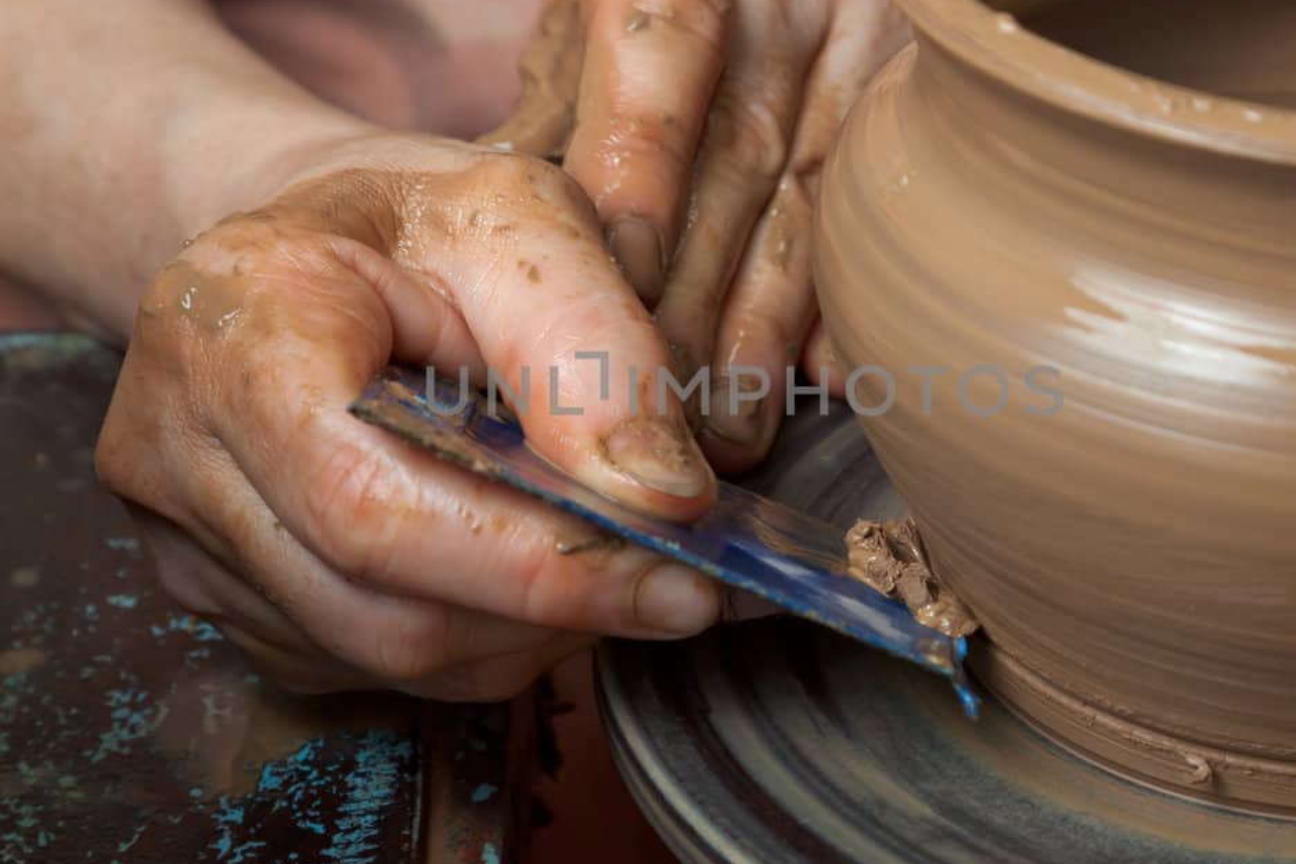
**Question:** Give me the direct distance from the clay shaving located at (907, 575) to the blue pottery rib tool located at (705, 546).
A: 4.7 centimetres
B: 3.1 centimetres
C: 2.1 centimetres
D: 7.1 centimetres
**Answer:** A

